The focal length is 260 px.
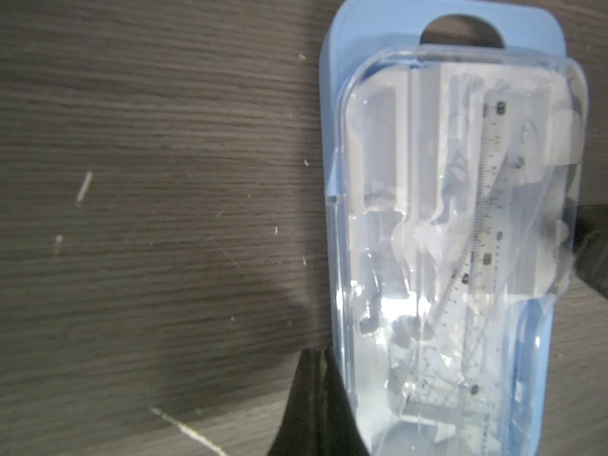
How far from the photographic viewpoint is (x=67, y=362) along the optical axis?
82mm

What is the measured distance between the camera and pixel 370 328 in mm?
90

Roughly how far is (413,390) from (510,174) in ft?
0.28

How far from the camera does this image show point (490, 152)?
88 millimetres

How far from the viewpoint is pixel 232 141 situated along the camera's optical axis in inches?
3.31

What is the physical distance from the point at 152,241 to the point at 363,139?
0.07 meters

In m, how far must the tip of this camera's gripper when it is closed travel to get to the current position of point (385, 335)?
0.03

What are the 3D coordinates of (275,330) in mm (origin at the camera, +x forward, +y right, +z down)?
(100, -11, 37)

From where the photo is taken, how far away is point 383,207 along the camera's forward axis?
8.4cm

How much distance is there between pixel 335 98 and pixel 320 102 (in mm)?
11

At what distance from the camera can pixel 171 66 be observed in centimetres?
7.6

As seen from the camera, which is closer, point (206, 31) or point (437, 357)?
point (206, 31)

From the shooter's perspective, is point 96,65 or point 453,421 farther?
point 453,421

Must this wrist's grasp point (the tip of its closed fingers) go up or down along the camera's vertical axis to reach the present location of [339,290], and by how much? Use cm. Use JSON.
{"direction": "up", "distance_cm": 2.8}

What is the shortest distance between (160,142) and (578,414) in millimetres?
280

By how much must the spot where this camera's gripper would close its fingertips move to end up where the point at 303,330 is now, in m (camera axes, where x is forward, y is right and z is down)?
(0.007, -0.002, -0.010)

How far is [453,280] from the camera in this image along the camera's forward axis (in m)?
0.09

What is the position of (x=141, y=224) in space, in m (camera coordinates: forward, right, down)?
(0.081, -0.051, -0.001)

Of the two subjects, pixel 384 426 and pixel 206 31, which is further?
pixel 384 426

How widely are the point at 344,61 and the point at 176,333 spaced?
0.10 m

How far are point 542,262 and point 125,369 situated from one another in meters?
0.16

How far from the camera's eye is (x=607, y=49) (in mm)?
122

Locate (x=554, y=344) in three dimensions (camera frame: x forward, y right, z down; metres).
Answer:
(0.148, 0.148, 0.064)

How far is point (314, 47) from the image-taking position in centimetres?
8.6

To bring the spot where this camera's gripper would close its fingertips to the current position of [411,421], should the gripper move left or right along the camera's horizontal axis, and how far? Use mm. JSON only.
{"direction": "right", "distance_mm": 40}
